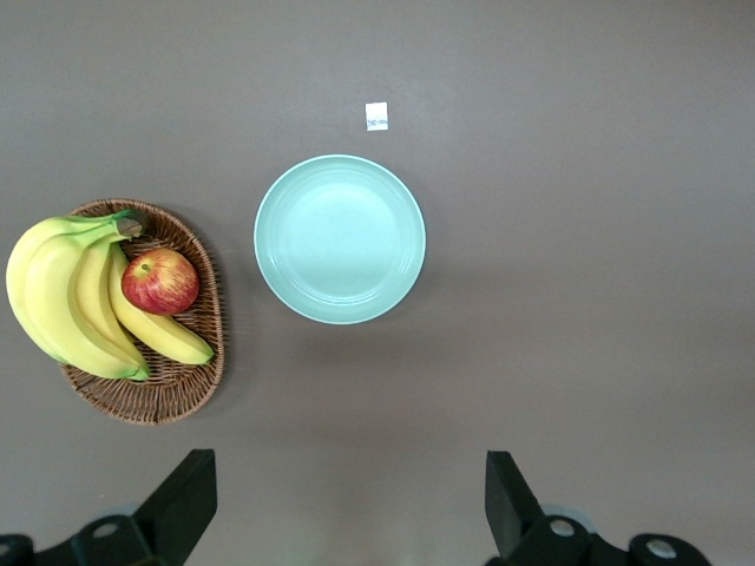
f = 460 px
[request] Estimate how far the pale mint-green plate at pixel column 339, row 226 lies from the brown wicker basket at pixel column 177, row 389 in the physical scene. Give it in mm.
[reply] 294
[request] Does the red-yellow apple measure wider than 32 mm across? Answer yes or no.
[reply] yes
[request] Please estimate how far the small white tag at pixel column 375, row 111 lies from the red-yellow apple at pixel column 161, row 280. Give it in mm.
[reply] 299
[request] How wide should I open the fingers to get around the pale mint-green plate (mm)?
[reply] 196
